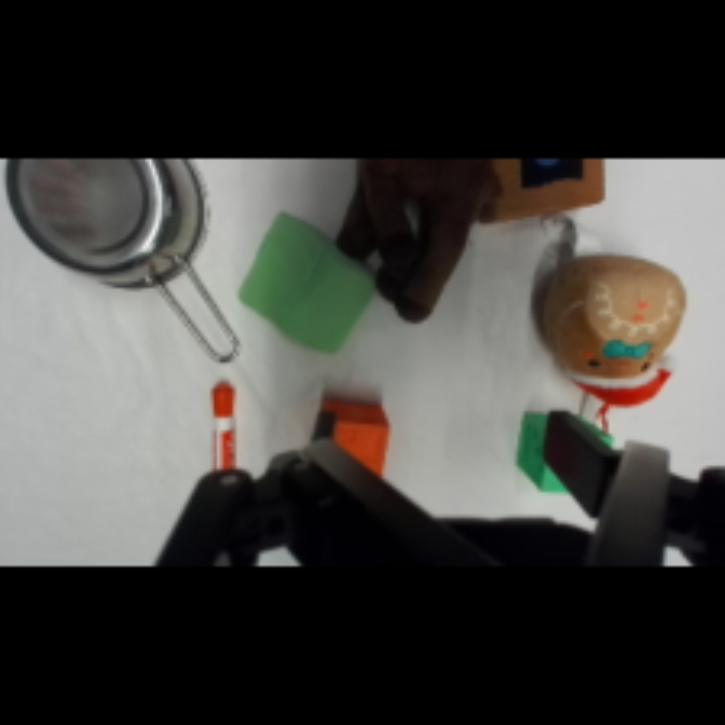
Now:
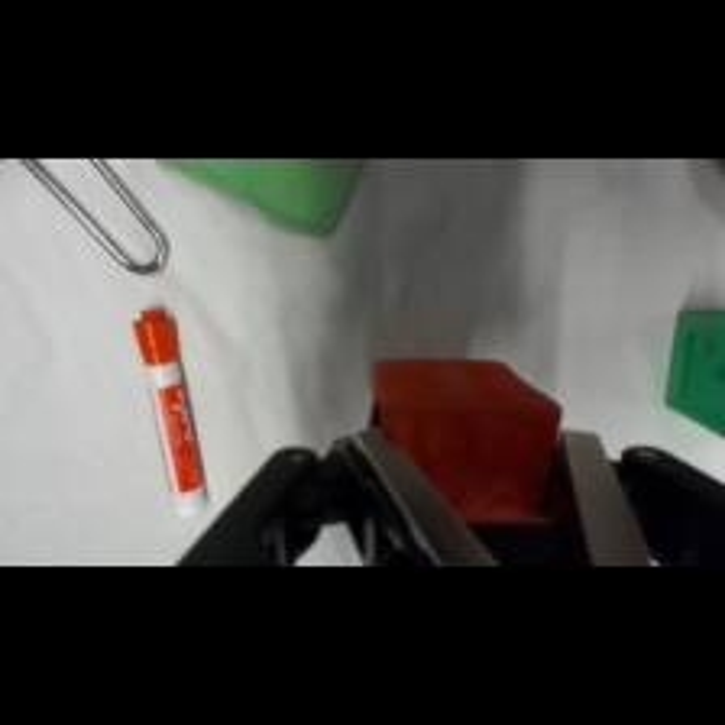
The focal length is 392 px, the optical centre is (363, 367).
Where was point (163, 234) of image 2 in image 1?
[237, 341]
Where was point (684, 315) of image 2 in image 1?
[527, 414]
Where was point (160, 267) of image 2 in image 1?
[232, 359]
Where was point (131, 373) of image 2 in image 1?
[199, 419]
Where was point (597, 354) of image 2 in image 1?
[480, 431]
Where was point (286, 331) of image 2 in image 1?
[302, 403]
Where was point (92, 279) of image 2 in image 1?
[187, 362]
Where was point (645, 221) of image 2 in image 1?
[507, 364]
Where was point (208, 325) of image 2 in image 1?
[255, 395]
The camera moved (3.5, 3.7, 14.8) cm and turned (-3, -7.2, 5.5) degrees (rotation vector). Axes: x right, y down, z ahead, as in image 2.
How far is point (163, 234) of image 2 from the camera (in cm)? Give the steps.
Same point in image 1: (237, 341)
Lens distortion: small
Corrected for the turn = (237, 341) rotated by (3, 7.2, -5.5) degrees = (286, 331)
Shift in x = 286 - 163 = 123 px
Pixels from centre = 286 - 363 = -77 px
Depth = (focal length × move right - pixels from centre × move ahead) / shift = (392 × 3.5 - (-77) × 14.8) / 123 = (1372 - (-1139.6)) / 123 = 2511.6 / 123 = 20.4 cm
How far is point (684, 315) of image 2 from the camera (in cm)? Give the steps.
Same point in image 1: (527, 414)
Lens distortion: small
Corrected for the turn = (527, 414) rotated by (3, 7.2, -5.5) degrees = (591, 376)
Shift in x = 591 - 684 = -93 px
Pixels from centre = 591 - 363 = 228 px
Depth = (focal length × move right - pixels from centre × move ahead) / shift = (392 × 3.5 - 228 × 14.8) / (-93) = (1372 - 3374.4) / (-93) = -2002.4 / (-93) = 21.5 cm
